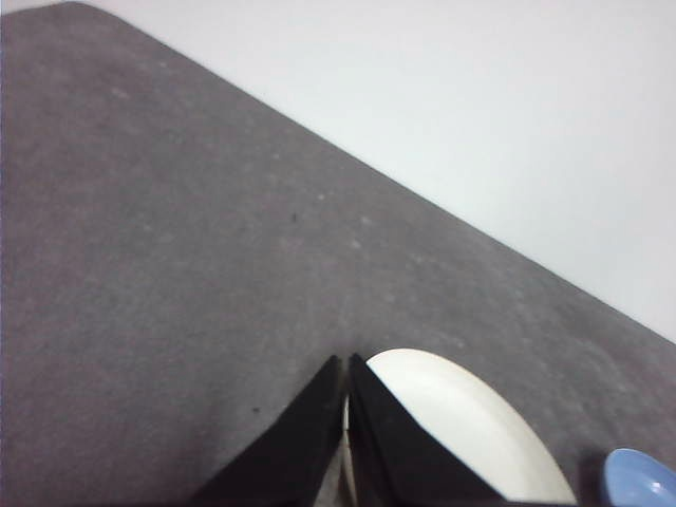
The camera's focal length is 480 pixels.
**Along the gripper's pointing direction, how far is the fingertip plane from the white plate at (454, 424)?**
I'd say 0.207 metres.

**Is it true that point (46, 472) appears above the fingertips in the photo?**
No.

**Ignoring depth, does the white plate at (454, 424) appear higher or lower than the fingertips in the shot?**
The white plate at (454, 424) is lower in the shot.

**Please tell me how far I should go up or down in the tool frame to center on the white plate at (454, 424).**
Move 0.190 metres down.

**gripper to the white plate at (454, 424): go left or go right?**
Right for the white plate at (454, 424).

